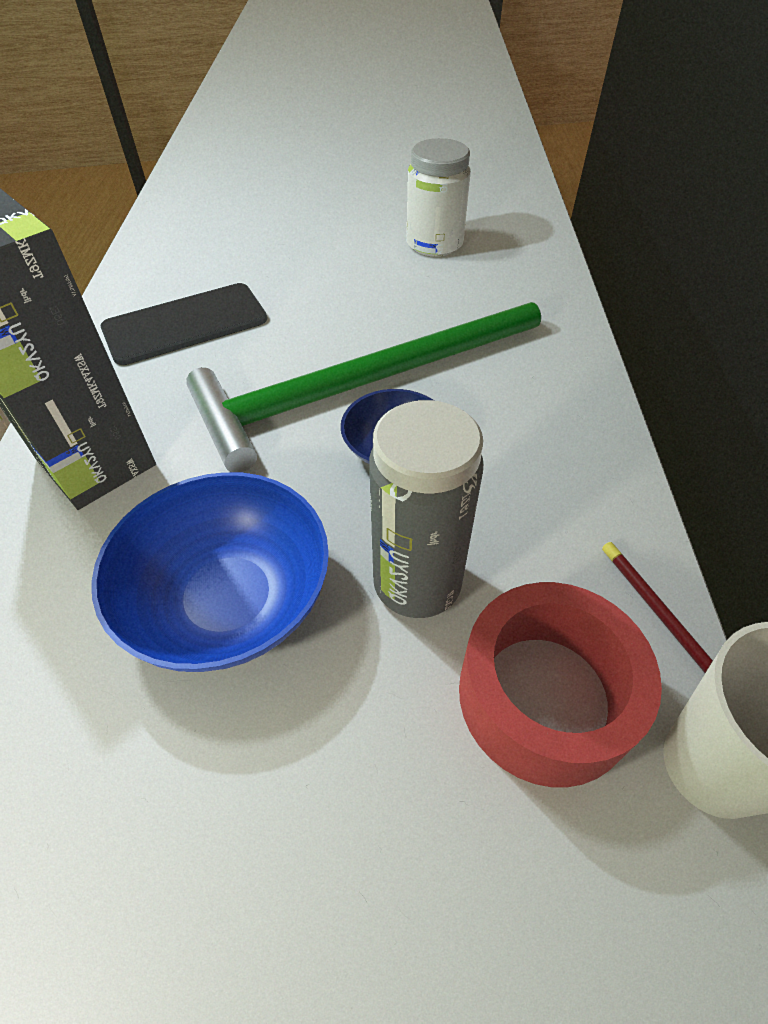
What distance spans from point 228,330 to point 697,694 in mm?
508

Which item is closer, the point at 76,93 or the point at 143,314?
the point at 143,314

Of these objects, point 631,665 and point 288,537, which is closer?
point 631,665

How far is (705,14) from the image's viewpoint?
1.046 m

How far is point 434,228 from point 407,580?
1.514ft

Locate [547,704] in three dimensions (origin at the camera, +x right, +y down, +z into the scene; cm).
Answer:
(10.0, 11.8, 36.9)

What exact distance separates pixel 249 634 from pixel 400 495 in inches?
6.18

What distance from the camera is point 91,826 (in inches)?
12.95

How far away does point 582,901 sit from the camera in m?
0.306

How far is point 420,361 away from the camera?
21.78 inches

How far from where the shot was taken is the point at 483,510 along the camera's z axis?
1.518 ft

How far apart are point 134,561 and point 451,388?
308 millimetres

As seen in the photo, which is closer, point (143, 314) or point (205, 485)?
point (205, 485)

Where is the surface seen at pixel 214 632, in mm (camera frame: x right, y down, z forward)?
(-111, 79, 396)

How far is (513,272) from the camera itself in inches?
26.38

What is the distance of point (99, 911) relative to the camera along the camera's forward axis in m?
0.305

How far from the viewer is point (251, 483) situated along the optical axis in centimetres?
42.7
